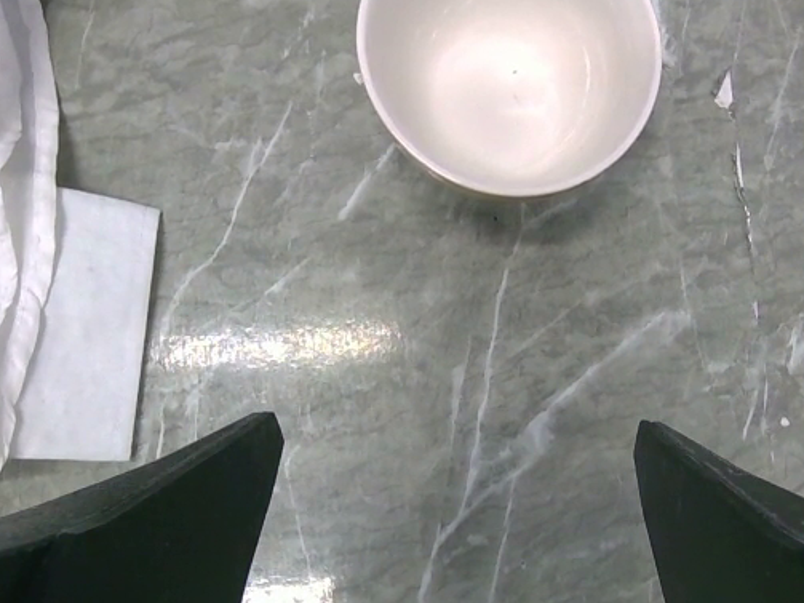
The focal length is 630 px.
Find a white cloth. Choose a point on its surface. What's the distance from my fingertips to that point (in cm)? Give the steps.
Where the fingertips would meet: at (455, 432), depth ≈ 14.9 cm
White cloth: at (79, 400), depth ≈ 24.9 cm
Forward = object depth - fingertip depth = 24.9 - 14.9 = 10.0 cm
Right of the fingertips ≈ -15.6 cm
Down from the fingertips ≈ 0.0 cm
Distance = √(forward² + right² + down²) = √(10.0² + (-15.6)² + 0.0²) = 18.5 cm
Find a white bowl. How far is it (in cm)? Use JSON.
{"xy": [512, 80], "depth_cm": 28.6}
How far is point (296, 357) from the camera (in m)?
0.274
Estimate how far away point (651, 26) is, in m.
0.237
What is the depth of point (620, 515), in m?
0.287
